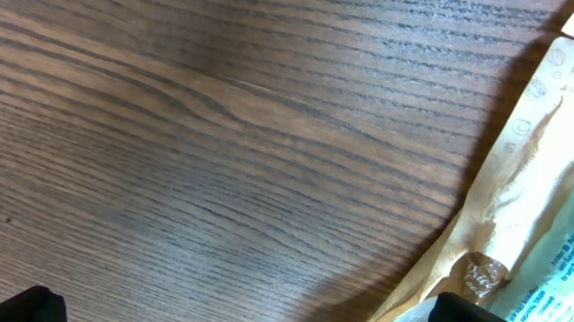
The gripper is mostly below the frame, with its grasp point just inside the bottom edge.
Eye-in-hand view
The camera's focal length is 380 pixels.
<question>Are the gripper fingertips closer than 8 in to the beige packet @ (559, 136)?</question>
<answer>yes</answer>
